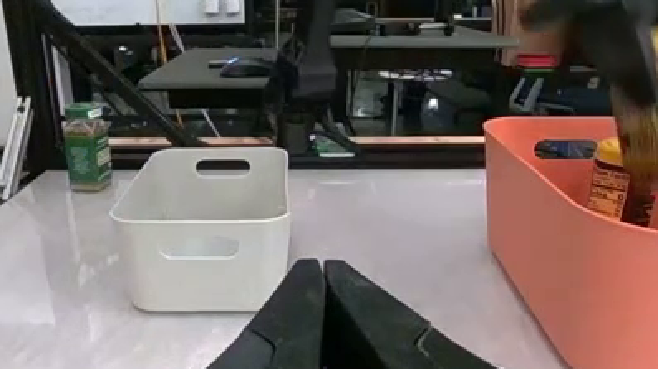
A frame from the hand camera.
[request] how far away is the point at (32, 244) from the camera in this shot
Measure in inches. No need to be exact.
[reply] About 21 in.
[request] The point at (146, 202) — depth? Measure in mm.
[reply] 487 mm or so.
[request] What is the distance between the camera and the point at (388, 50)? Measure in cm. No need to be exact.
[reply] Roughly 114 cm from the viewpoint.
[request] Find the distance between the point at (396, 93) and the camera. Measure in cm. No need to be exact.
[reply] Close to 310 cm.
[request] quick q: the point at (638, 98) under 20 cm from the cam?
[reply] No.
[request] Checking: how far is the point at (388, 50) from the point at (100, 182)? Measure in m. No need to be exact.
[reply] I'd say 0.68 m.
